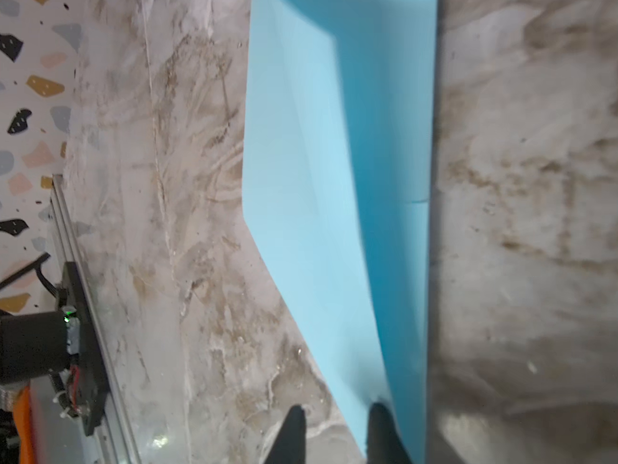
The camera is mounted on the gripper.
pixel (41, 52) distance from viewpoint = 49.5 cm
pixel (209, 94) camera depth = 19.3 cm
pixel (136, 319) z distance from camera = 26.8 cm
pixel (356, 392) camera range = 9.3 cm
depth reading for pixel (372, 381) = 8.7 cm
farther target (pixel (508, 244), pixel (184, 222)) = pixel (184, 222)
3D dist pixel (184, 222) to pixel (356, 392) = 15.7 cm
